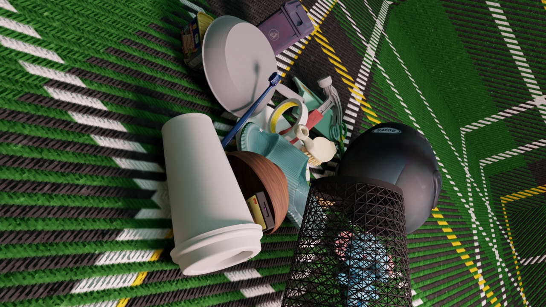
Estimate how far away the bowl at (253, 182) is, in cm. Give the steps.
Opposite edges: (238, 150), (272, 233)
Actual size ≈ 14.9 cm
Apparent size = √((272 − 238)² + (233 − 150)²) = 90 px
Focal length ≈ 390 px
Distance = focal length × actual size ÷ apparent size = 390 × 14.9 ÷ 90 = 64.6 cm
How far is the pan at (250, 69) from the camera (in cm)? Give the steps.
Opposite edges: (213, 21), (264, 108)
Actual size ≈ 21.4 cm
Apparent size = √((264 − 213)² + (108 − 21)²) = 101 px
Distance = focal length × actual size ÷ apparent size = 390 × 21.4 ÷ 101 = 82.6 cm
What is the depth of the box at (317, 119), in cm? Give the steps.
Opposite edges: (318, 79), (336, 141)
Actual size ≈ 17.4 cm
Apparent size = √((336 − 318)² + (141 − 79)²) = 65 px
Distance = focal length × actual size ÷ apparent size = 390 × 17.4 ÷ 65 = 104.4 cm
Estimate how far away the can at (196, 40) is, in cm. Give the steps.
Opposite edges: (201, 11), (189, 66)
Actual size ≈ 10.8 cm
Apparent size = √((201 − 189)² + (66 − 11)²) = 56 px
Distance = focal length × actual size ÷ apparent size = 390 × 10.8 ÷ 56 = 75.2 cm
